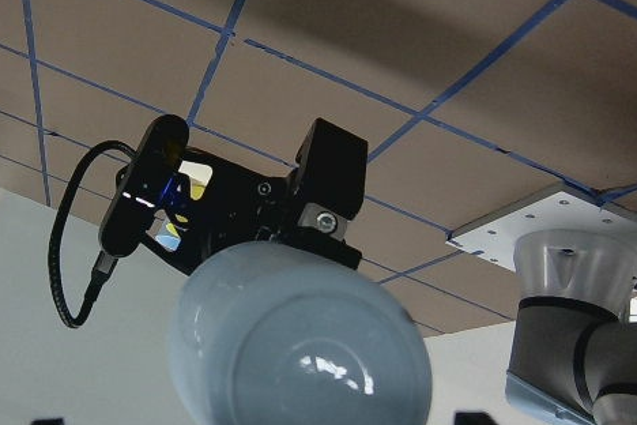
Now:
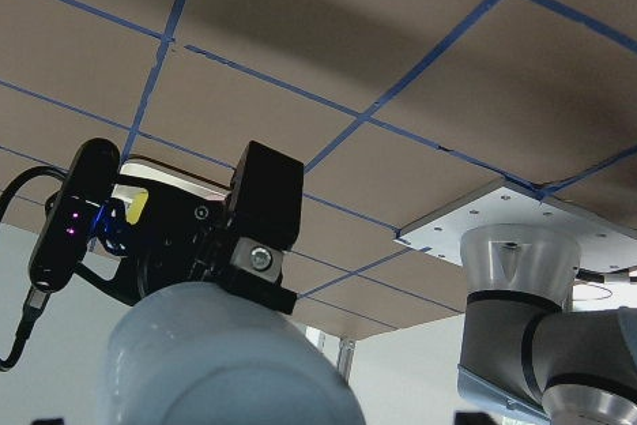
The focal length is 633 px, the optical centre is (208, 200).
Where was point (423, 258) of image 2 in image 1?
[475, 261]
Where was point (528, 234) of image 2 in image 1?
[586, 241]
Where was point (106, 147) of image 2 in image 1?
moved
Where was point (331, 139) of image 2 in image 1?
[386, 137]
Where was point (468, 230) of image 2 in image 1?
[523, 235]
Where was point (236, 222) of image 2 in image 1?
moved
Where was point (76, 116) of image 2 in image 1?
[133, 106]
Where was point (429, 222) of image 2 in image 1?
[483, 225]
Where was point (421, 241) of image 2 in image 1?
[473, 244]
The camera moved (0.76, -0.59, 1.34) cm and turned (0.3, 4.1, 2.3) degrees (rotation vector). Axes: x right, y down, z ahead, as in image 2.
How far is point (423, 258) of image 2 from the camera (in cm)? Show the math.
In image 1: (475, 261)
Lens distortion: small
With the camera's turn undone = (475, 261) rotated by (-0.3, -4.1, -2.3) degrees = (425, 253)
Shift in y = 253 - 258 = -5 px, too small to triangulate
Depth by eye ≈ 103.9 cm
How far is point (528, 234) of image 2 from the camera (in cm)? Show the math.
In image 1: (586, 241)
Lens distortion: small
With the camera's turn undone = (586, 241) rotated by (-0.3, -4.1, -2.3) degrees = (528, 229)
Shift in y = 229 - 234 = -5 px, too small to triangulate
Depth by eye ≈ 81.8 cm
